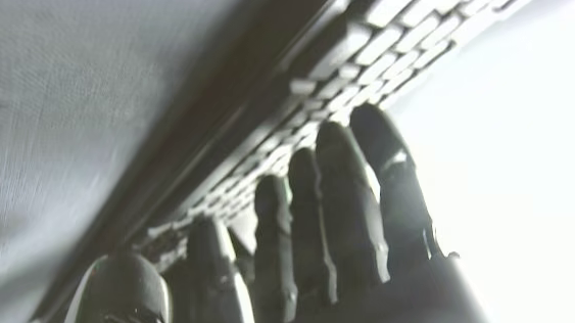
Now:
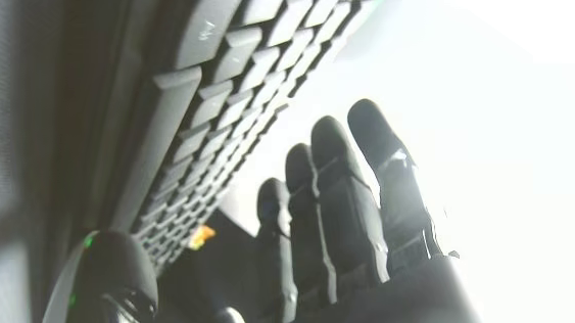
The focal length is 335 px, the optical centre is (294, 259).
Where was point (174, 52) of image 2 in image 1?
[311, 67]
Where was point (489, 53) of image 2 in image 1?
[500, 140]
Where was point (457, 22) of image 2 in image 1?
[477, 110]
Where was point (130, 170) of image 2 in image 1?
[234, 146]
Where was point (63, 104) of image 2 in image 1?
[213, 84]
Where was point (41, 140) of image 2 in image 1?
[185, 105]
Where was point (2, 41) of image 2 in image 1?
[218, 28]
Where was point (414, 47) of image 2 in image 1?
[437, 122]
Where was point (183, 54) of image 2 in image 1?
[315, 71]
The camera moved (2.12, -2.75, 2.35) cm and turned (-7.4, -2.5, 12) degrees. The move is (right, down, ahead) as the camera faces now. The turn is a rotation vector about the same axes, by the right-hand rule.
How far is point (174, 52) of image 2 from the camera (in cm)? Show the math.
Match in image 1: (311, 67)
Lens distortion: small
Corrected for the turn = (311, 67) rotated by (7.4, 2.5, -12) degrees = (279, 4)
Disparity in x = 279 − 174 = 105 px
Pixels from centre = 279 − 294 = -15 px
Depth = (focal length × move right − pixels from centre × move ahead) ÷ disparity = (335 × 2.12 − (-15) × 2.35) ÷ 105 = (710.2 − (-35.25)) ÷ 105 = 745.45 ÷ 105 = 7.1 cm
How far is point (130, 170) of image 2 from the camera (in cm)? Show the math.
Match in image 1: (234, 146)
Lens distortion: small
Corrected for the turn = (234, 146) rotated by (7.4, 2.5, -12) degrees = (219, 111)
Disparity in x = 219 − 130 = 89 px
Pixels from centre = 219 − 294 = -75 px
Depth = (focal length × move right − pixels from centre × move ahead) ÷ disparity = (335 × 2.12 − (-75) × 2.35) ÷ 89 = (710.2 − (-176.25)) ÷ 89 = 886.45 ÷ 89 = 10.0 cm
